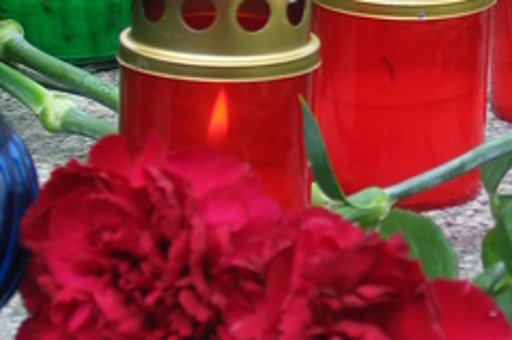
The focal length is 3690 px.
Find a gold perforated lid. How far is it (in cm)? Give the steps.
Pixel: (220, 13)
Opposite edges: (134, 11), (310, 13)
Span in pixels = sqrt((310 - 134)^2 + (13 - 11)^2) = 176 px
Real span: about 6.1 cm
Distance from the camera = focal length * real span / span in pixels = 3690 * 6.1 / 176 = 127.9 cm
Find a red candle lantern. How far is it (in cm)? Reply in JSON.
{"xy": [403, 39], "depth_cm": 134.0}
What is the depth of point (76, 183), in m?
1.154
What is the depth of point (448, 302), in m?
1.122
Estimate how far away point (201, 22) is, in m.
1.279
